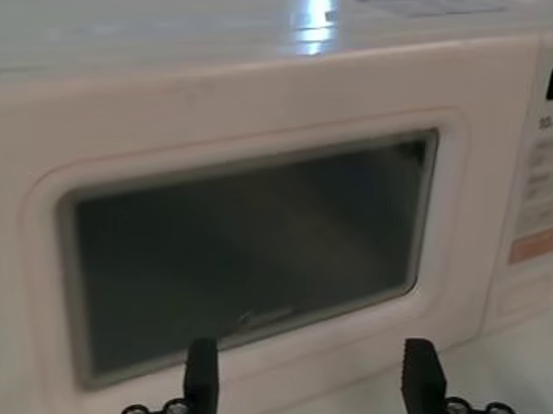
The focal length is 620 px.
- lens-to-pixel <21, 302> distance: 29.1 centimeters.
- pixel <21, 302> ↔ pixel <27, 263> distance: 2.1 centimeters.
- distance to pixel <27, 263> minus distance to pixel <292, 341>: -11.5 centimeters.
